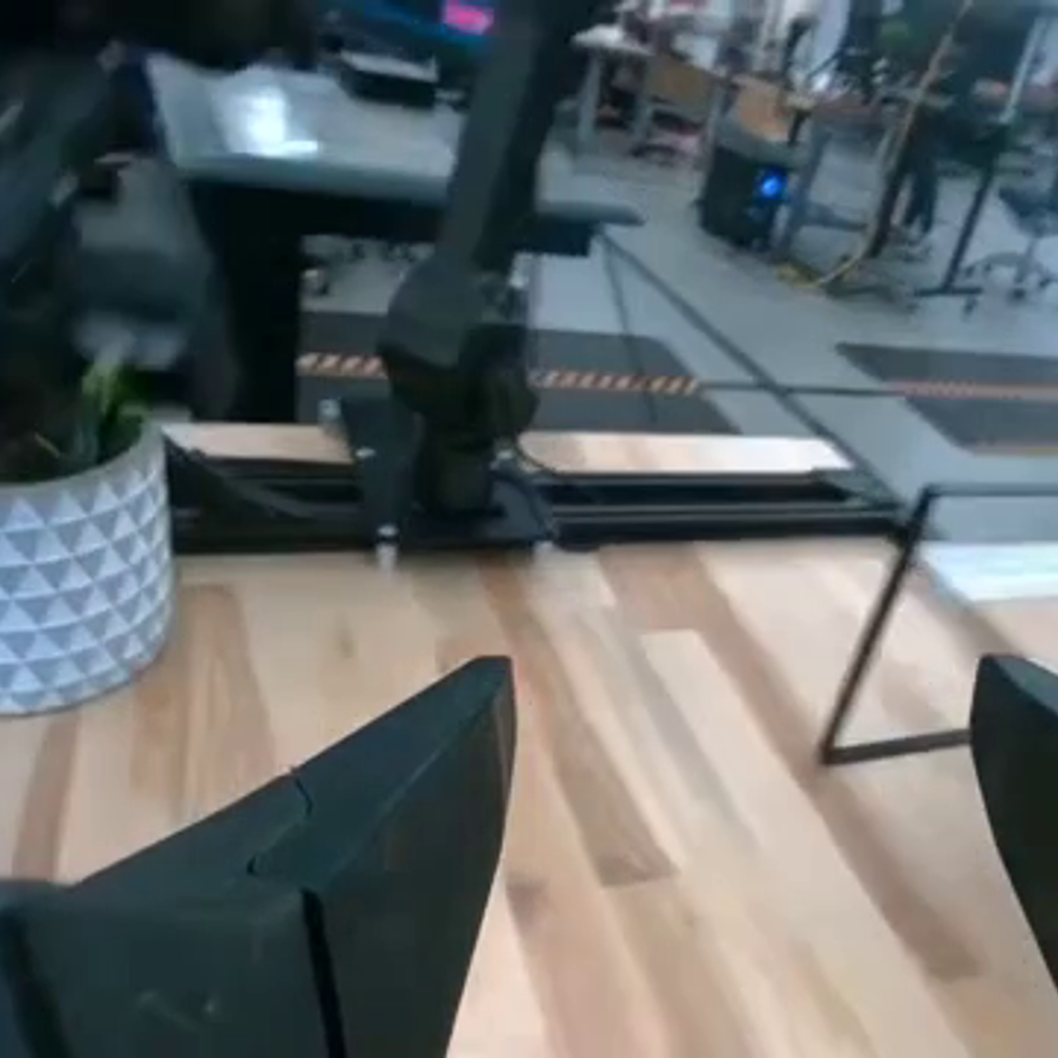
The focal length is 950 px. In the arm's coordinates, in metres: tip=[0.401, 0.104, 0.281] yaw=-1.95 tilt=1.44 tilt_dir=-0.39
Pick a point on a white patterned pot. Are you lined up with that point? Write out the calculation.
White patterned pot: pixel (16, 589)
Going straight down, the gripper lands: below the image
Offset right in the image ≈ -0.271 m
Offset up in the image ≈ 0.266 m
Image right, in the arm's axes = (cos(yaw), sin(yaw)) = (cos(-1.95), sin(-1.95)) = (-0.370, -0.929)
Image up, in the arm's axes = (-sin(yaw), cos(yaw)) = (0.929, -0.370)
Move = offset right × image right + offset up × image up = -0.271 × (-0.370, -0.929) + 0.266 × (0.929, -0.370) = (0.347, 0.153) m
Goal = tip + move = (0.401, 0.104) + (0.347, 0.153) = (0.748, 0.257) m
Distance to move = √(0.347² + 0.153²) = 0.379 m
Lined up (within 0.02 m)? 0.379 ≥ 0.02, so no
